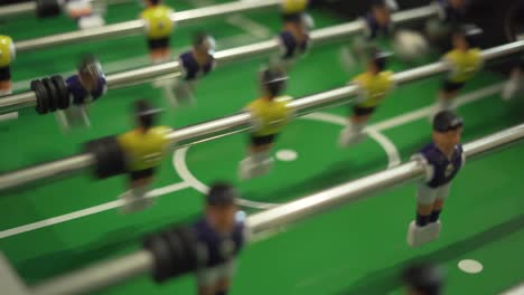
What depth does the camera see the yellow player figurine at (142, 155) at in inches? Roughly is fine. 34
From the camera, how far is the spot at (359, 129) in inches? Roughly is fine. 42
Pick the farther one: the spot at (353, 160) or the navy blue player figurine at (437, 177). spot at (353, 160)
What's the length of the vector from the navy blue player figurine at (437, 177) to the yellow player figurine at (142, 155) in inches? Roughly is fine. 10
